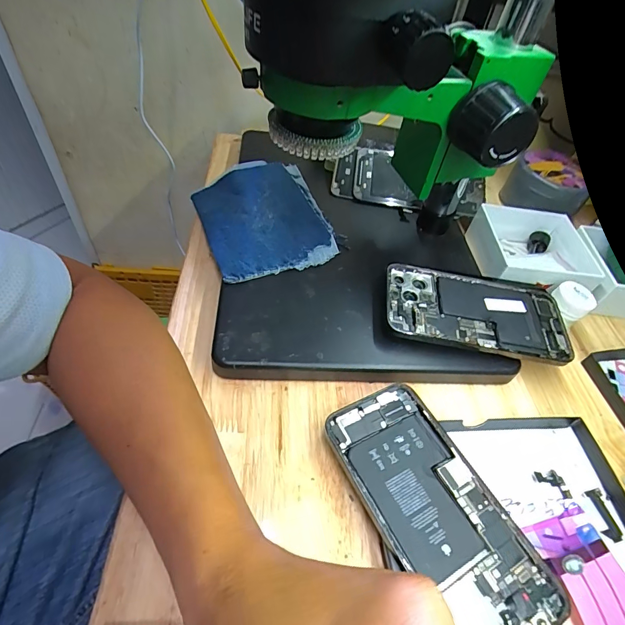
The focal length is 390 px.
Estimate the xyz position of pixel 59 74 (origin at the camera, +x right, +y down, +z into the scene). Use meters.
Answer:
(-0.362, -0.339, 0.552)

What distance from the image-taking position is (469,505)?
24.6cm

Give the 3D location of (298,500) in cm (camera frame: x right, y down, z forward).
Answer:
(-0.9, 12.5, 25.7)

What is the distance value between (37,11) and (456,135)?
0.531 meters

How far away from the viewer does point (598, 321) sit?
39.3cm

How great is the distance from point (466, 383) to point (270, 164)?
1.052 ft

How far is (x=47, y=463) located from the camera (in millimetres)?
354

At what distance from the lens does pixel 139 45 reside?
454mm

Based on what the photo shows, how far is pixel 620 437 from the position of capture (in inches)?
12.34

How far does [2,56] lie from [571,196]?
78.7 centimetres

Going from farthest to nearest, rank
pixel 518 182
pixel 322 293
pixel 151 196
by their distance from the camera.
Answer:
pixel 151 196 > pixel 518 182 > pixel 322 293

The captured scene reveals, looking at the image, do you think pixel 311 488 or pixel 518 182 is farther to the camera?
pixel 518 182

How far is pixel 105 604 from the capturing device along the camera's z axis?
213 millimetres

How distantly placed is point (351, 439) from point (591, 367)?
245 mm

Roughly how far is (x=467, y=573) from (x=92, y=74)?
68.2 centimetres

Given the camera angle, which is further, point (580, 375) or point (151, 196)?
point (151, 196)

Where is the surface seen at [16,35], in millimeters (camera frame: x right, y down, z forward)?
(-398, -373, 520)

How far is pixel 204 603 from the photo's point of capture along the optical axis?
0.140 m

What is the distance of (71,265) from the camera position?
26.6 centimetres

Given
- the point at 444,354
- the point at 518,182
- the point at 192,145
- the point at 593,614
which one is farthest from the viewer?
the point at 192,145

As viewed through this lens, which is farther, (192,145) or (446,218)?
(192,145)

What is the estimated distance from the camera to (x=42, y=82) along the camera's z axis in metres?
0.579

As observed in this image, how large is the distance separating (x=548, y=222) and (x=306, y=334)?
316mm
